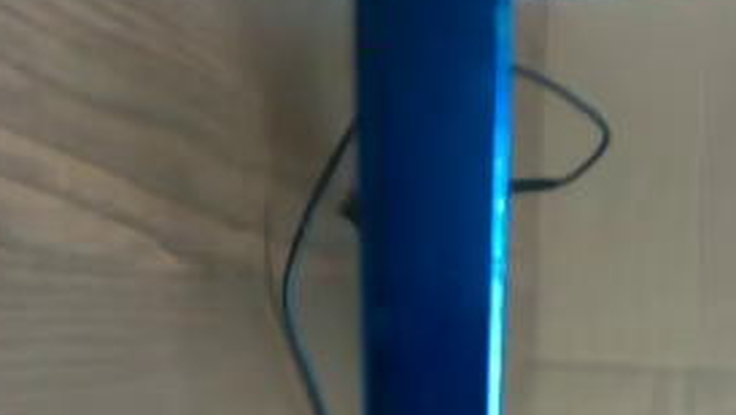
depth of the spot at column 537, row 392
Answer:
952 mm
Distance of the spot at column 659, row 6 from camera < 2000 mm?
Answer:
Yes
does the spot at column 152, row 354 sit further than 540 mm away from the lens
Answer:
No
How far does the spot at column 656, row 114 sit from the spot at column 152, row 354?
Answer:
743 mm
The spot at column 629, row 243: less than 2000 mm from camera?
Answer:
Yes
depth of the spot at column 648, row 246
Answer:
923 mm
